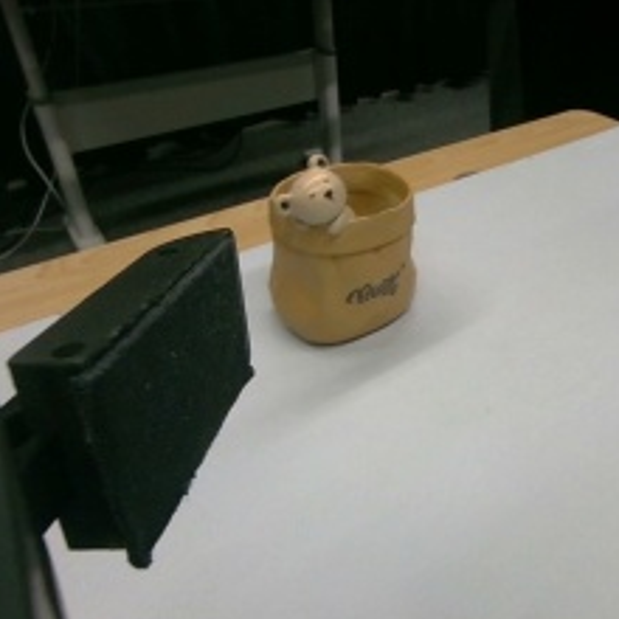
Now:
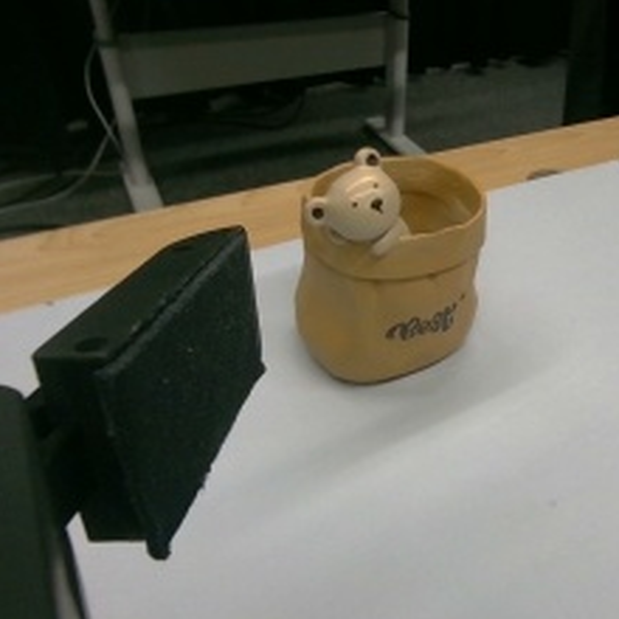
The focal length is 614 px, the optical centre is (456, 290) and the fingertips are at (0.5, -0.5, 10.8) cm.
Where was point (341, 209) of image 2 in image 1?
[302, 201]
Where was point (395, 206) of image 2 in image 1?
[342, 196]
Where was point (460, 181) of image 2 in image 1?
[391, 178]
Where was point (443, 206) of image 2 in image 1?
[379, 199]
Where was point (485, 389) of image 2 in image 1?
[429, 339]
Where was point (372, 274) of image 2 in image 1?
[330, 250]
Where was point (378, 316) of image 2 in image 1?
[337, 285]
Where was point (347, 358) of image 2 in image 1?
[315, 323]
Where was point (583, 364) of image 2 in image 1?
[507, 313]
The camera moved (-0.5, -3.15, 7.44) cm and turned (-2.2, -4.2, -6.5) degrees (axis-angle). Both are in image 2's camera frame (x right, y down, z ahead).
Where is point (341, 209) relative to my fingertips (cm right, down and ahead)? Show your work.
Match in image 1: (302, 201)
Lens distortion: small
With the camera's turn undone = (302, 201) rotated by (2.2, 4.2, 6.5) degrees = (360, 164)
Disparity in y = 164 - 209 = -45 px
Pixels from centre = 164 - 290 = -126 px
Depth = (focal length · move down - pixels from centre · move ahead) / disparity = (614 · (-3.15) - (-126) · 7.44) / (-45) = (-1934.1 - (-937.44)) / (-45) = -996.66 / (-45) = 22.1 cm
Right of the camera = (x - centre x) · depth / focal length = (341 - 456) · 22.1 / 614 = -4.1 cm
Down from the camera = (y - centre y) · depth / focal length = (209 - 290) · 22.1 / 614 = -2.9 cm
Offset = (right, down, depth) - fingertips = (-4.1, -2.9, 22.1) - (0.5, -0.5, 10.8) = (-4.6, -2.4, 11.3) cm
Is that point where the fingertips would close? no
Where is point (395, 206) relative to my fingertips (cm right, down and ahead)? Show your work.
Match in image 1: (342, 196)
Lens distortion: small
With the camera's turn undone = (342, 196) rotated by (2.2, 4.2, 6.5) degrees = (400, 163)
Disparity in y = 163 - 206 = -43 px
Pixels from centre = 163 - 290 = -127 px
Depth = (focal length · move down - pixels from centre · move ahead) / disparity = (614 · (-3.15) - (-127) · 7.44) / (-43) = (-1934.1 - (-944.88)) / (-43) = -989.22 / (-43) = 23.0 cm
Right of the camera = (x - centre x) · depth / focal length = (395 - 456) · 23.0 / 614 = -2.3 cm
Down from the camera = (y - centre y) · depth / focal length = (206 - 290) · 23.0 / 614 = -3.1 cm
Offset = (right, down, depth) - fingertips = (-2.3, -3.1, 23.0) - (0.5, -0.5, 10.8) = (-2.8, -2.6, 12.2) cm
Is that point where the fingertips would close? no
